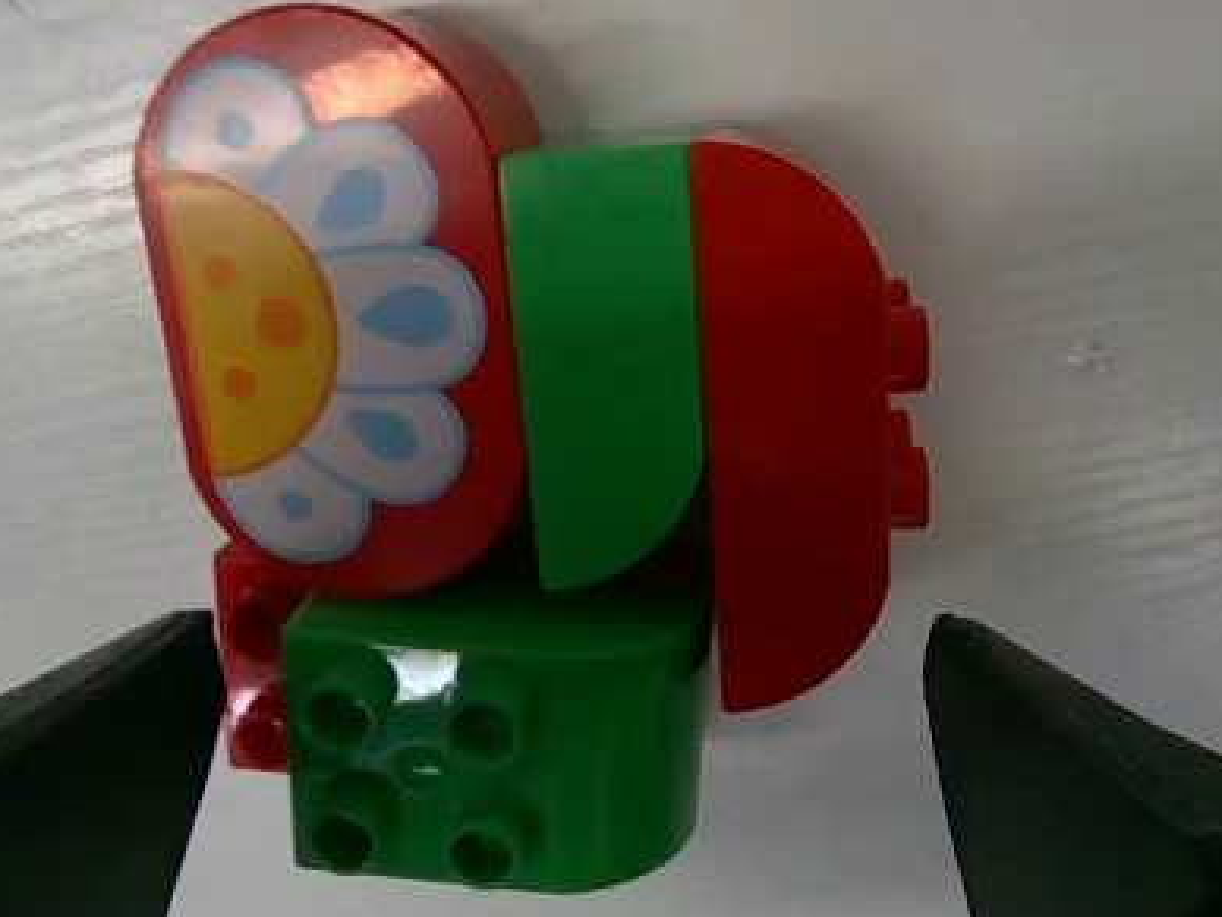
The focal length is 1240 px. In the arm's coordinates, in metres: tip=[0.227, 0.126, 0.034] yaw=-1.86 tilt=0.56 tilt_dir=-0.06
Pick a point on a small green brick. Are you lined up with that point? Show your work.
Small green brick: pixel (486, 732)
Where the gripper would land: (568, 647)
Offset right in the picture: about -0.006 m
Offset up in the picture: about -0.002 m
Picture right, in the arm's axes = (cos(yaw), sin(yaw)) = (cos(-1.86), sin(-1.86)) = (-0.285, -0.958)
Picture up, in the arm's axes = (-sin(yaw), cos(yaw)) = (0.958, -0.285)
Move = offset right * picture right + offset up * picture up = -0.006 * (-0.285, -0.958) + (-0.002) * (0.958, -0.285) = (0.000, 0.006) m
New position = tip + move = (0.227, 0.126) + (0.000, 0.006) = (0.227, 0.132) m
Distance to move = sqrt(0.000^2 + 0.006^2) = 0.006 m
Lined up (within 0.02 m)? 0.006 < 0.02, so yes
